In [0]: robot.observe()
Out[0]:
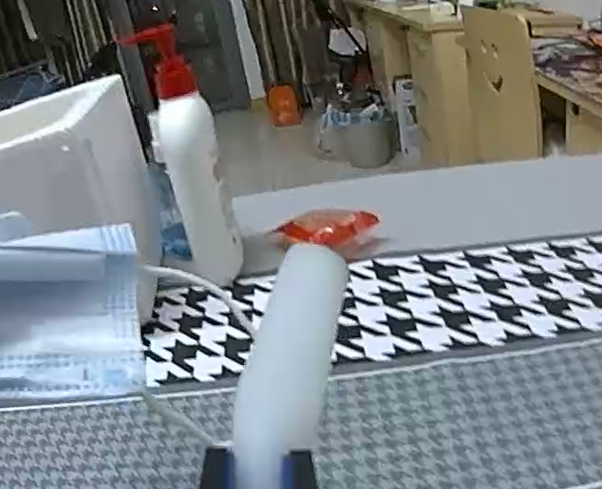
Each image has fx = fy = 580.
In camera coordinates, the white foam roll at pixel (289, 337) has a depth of 0.5 feet.
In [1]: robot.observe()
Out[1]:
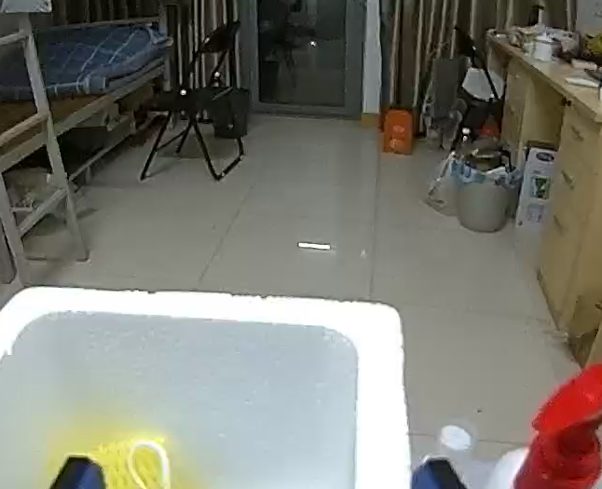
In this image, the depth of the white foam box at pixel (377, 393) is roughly 0.6 feet.
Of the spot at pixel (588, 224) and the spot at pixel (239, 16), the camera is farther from the spot at pixel (239, 16).
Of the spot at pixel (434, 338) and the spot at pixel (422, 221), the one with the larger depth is the spot at pixel (422, 221).
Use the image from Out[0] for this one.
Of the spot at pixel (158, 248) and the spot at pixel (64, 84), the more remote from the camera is the spot at pixel (64, 84).
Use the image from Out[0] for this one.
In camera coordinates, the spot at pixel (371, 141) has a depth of 8.5 feet.
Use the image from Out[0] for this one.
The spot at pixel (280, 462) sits 0.4 feet from the camera.
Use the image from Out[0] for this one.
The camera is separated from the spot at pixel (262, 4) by 11.6 feet.
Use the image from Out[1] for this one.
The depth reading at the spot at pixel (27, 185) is 6.8 feet.
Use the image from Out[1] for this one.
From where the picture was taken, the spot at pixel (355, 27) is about 11.5 feet away.
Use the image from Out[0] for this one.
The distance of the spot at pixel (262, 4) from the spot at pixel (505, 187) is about 11.2 feet.
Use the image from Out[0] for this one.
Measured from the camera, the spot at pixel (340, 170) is 8.8 feet away.
